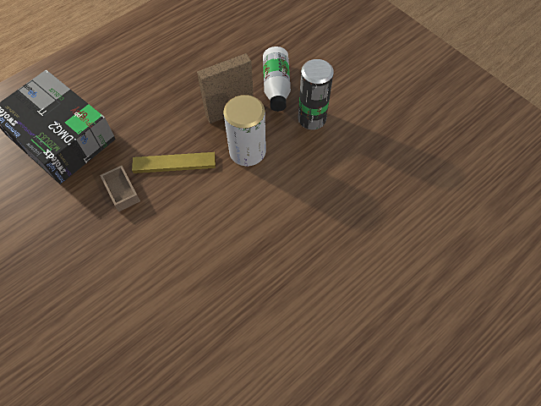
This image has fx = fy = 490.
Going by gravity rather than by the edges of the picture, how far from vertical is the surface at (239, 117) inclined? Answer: About 90°.
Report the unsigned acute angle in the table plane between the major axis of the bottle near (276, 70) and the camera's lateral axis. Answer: About 88°.
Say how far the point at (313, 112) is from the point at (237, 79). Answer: About 14.5 cm.
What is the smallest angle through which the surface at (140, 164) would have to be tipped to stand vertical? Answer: About 90°.
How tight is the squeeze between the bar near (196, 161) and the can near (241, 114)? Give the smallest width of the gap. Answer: About 2.6 cm.
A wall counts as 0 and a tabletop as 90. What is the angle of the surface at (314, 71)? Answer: About 90°.
